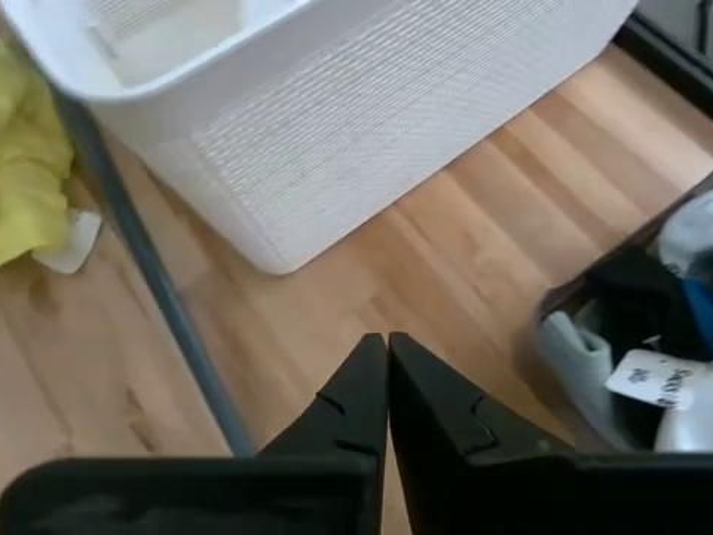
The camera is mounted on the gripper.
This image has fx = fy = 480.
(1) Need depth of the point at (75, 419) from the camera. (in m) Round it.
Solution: Judging by eye, the point at (75, 419) is 0.31 meters from the camera.
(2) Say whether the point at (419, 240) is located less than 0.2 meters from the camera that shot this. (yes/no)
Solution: No.
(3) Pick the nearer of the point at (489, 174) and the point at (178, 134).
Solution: Between the point at (489, 174) and the point at (178, 134), the one that comes first in depth is the point at (178, 134).
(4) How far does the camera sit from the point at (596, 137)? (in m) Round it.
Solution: Seen from the camera, the point at (596, 137) lies at a depth of 0.36 meters.
